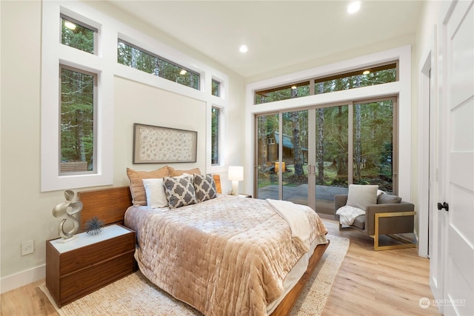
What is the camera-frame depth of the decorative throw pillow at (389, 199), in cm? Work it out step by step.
Opposite edges: (377, 199), (401, 198)
True size across the view ≈ 37.1 cm
Size in pixels = √((401 − 377)² + (199 − 198)²) = 24 px
Focal length ≈ 200 px
Distance = focal length × true size / size in pixels = 200 × 37.1 / 24 = 309.2 cm
